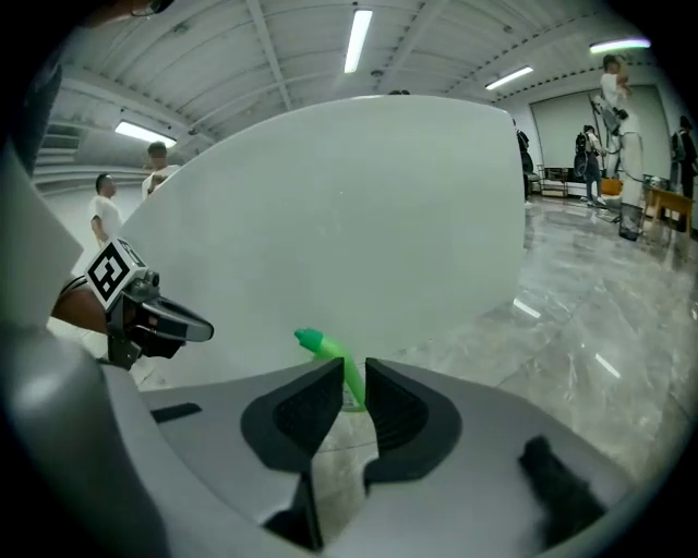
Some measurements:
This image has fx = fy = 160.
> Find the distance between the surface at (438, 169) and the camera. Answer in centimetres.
I'd estimate 27.1 centimetres.
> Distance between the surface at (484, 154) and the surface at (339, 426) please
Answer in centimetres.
Estimated: 68.7 centimetres.
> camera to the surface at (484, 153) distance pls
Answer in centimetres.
Looks like 26.1 centimetres.
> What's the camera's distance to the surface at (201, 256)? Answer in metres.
Depth: 0.270 metres.
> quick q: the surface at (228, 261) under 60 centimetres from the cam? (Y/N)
Y
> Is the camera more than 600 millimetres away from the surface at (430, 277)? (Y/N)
N
